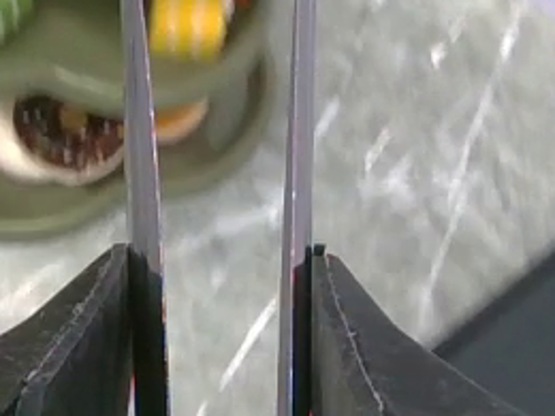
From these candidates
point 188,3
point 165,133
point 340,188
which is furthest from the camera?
point 340,188

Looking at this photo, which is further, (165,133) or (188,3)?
(165,133)

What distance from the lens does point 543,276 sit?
1.868 feet

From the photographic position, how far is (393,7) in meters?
0.612

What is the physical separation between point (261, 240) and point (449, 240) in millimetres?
127

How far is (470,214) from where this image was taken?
0.575m

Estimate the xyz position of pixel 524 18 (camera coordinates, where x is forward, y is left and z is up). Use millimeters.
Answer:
(632, -185, 143)

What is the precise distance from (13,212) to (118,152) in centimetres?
7.9

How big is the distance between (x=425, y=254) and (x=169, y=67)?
0.784ft

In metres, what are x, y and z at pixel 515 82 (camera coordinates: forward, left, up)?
(0.614, -0.173, 0.092)

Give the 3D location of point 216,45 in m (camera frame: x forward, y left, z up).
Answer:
(0.400, 0.029, 0.078)

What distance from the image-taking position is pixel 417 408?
0.082 m

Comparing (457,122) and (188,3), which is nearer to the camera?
(188,3)

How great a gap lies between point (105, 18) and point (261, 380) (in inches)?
9.31

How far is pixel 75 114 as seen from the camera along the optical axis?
18.77 inches

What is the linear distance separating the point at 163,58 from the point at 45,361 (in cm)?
32.3

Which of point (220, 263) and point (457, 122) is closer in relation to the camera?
point (220, 263)

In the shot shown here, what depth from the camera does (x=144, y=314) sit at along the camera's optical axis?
13.3cm

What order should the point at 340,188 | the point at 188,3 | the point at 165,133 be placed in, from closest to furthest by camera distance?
1. the point at 188,3
2. the point at 165,133
3. the point at 340,188

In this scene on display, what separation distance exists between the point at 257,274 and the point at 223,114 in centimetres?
10.6

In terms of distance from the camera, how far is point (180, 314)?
1.691ft

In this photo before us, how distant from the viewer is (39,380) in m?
0.089

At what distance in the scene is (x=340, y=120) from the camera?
1.891 ft
